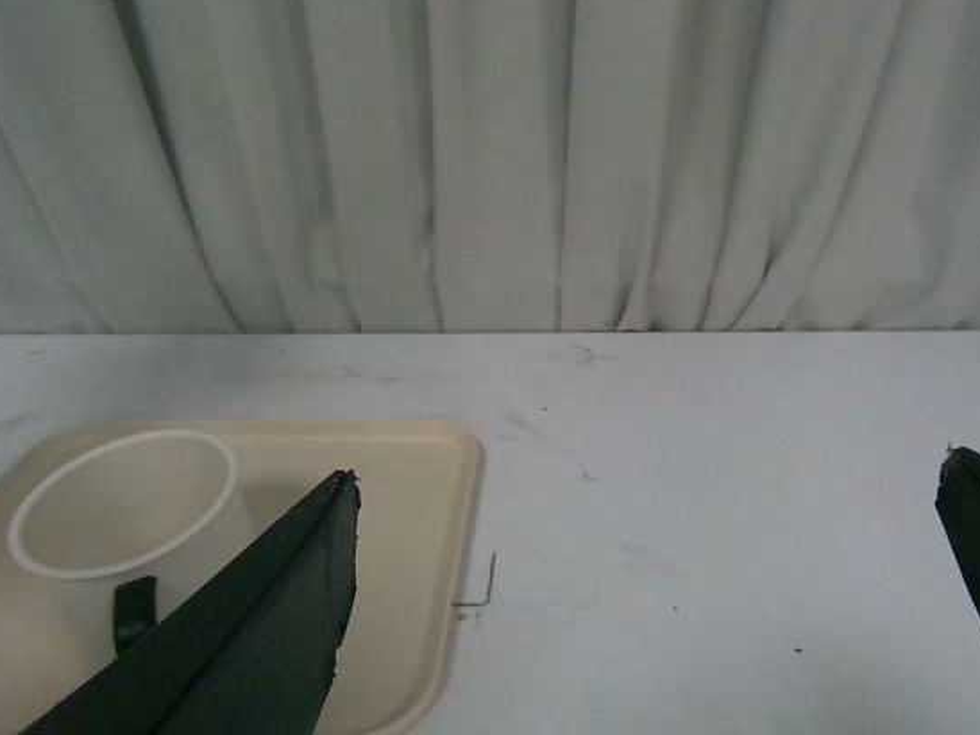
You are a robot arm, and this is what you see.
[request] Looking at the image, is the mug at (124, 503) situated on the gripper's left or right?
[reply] left
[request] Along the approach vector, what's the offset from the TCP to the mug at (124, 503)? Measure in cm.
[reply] 18.1
